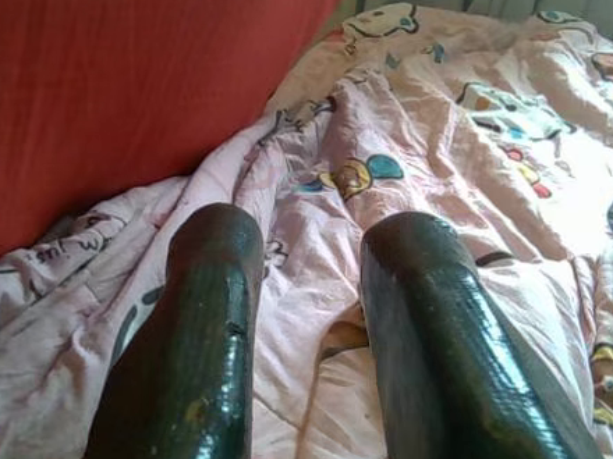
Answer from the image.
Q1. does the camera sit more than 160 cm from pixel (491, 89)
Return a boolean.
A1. false

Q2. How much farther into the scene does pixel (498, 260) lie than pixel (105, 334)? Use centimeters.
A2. 17.1 cm, approximately.

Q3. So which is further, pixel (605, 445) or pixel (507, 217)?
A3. Farther: pixel (507, 217)

